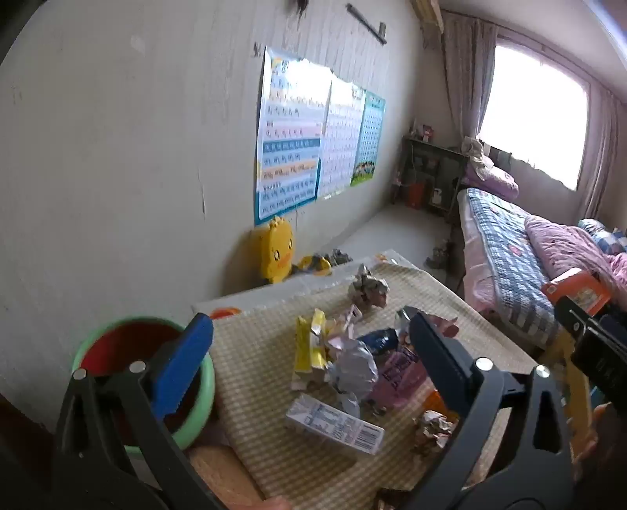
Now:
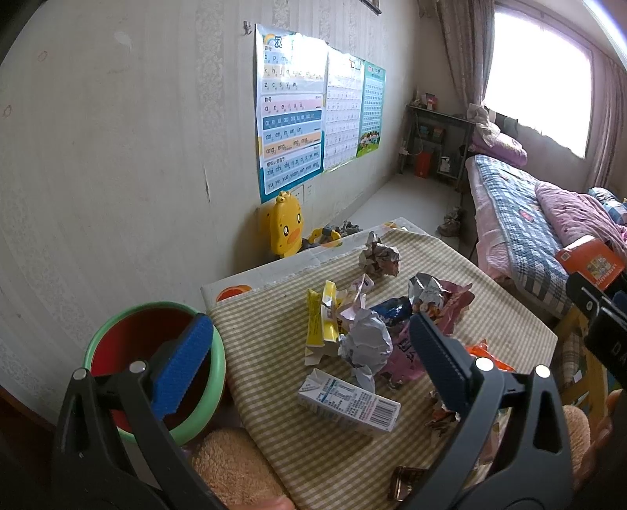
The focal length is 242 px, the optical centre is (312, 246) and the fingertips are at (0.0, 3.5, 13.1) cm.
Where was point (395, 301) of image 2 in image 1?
[381, 332]
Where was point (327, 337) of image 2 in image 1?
[315, 364]
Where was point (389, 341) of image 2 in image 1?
[375, 371]
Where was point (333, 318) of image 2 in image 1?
[321, 346]
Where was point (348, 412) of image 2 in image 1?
[333, 435]
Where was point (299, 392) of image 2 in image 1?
[287, 414]
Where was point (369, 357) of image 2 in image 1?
[355, 384]
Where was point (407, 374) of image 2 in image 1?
[391, 401]
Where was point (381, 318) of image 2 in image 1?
[368, 348]
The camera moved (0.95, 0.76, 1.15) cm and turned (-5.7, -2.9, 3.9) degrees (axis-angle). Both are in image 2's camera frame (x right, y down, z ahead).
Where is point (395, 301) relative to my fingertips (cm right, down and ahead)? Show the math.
In image 1: (381, 332)
Lens distortion: small
With the camera's turn undone = (381, 332) rotated by (5.7, 2.9, -3.9) degrees = (397, 302)
Parallax in x = 397 - 395 = 2 px, too small to triangulate
Depth by eye ≈ 33.2 cm
Right of the camera ≈ 12.1 cm
Down from the camera ≈ 8.1 cm
Offset = (right, down, depth) - fingertips = (12.1, 8.1, 33.2) - (0.0, 3.5, 13.1) = (12.1, 4.6, 20.1) cm
Between the fingers? no
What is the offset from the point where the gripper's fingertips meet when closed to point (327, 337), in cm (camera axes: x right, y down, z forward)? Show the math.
In image 1: (315, 364)
Lens distortion: small
With the camera's turn undone = (315, 364) rotated by (5.7, 2.9, -3.9) degrees = (334, 335)
Parallax in x = 334 - 327 = 7 px, too small to triangulate
Depth by eye ≈ 28.7 cm
Right of the camera ≈ 1.9 cm
Down from the camera ≈ 11.4 cm
Offset = (right, down, depth) - fingertips = (1.9, 11.4, 28.7) - (0.0, 3.5, 13.1) = (1.9, 7.9, 15.6) cm
Between the fingers? no
